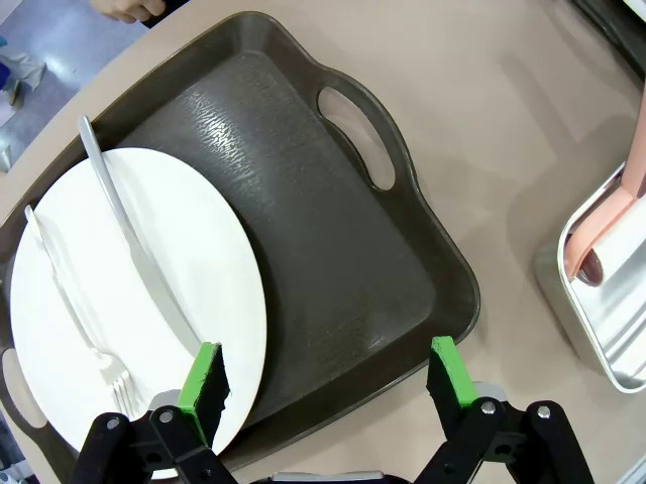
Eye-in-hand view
Prompt: Please estimate how far the surface at [125, 283] lies from the surface at [312, 129]. Reply in plain English.
Response: The distance is about 17.8 centimetres.

Prompt: Distance of the surface at [420, 182] relative to the surface at [16, 292]? Reply in plain English.
Response: I get 35.4 centimetres.

Prompt: Could you estimate how far the surface at [16, 292] is from the camera? Reply in plain English.
Response: It's roughly 24.8 centimetres from the lens.

Prompt: How much distance separates the camera from the surface at [473, 170]? Reply in plain English.
Response: Around 23.8 centimetres.

